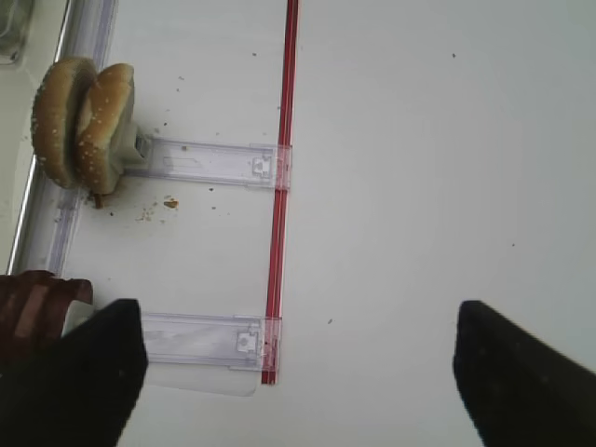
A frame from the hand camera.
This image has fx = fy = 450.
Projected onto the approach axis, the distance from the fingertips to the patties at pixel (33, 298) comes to 14.0 cm.
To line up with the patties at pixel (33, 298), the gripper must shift left.
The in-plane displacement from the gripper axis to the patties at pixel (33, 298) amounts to 16.1 cm to the left and 7.8 cm down.
